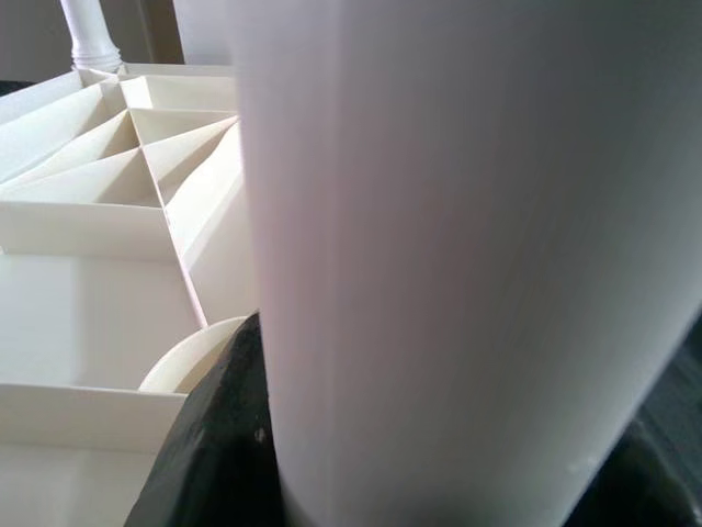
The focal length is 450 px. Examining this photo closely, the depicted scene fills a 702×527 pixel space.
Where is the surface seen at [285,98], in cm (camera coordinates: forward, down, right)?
(4.7, -1.7, -0.7)

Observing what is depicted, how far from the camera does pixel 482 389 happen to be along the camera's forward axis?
0.054 m

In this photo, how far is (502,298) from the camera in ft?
0.157

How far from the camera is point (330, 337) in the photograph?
55 mm

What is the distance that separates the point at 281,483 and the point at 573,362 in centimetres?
4.2

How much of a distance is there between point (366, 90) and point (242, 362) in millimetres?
41

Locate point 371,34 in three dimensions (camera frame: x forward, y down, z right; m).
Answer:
(0.041, -0.020, 0.002)

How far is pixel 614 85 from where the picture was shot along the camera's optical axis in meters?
0.039

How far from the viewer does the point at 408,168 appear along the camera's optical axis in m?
0.043

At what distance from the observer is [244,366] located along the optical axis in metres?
0.063

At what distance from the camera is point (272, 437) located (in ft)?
0.199

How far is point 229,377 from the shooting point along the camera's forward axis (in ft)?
0.201

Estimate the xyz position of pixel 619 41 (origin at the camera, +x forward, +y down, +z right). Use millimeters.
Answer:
(37, -18, 23)

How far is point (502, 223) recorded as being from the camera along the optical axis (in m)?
0.044

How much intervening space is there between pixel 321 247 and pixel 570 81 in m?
0.029
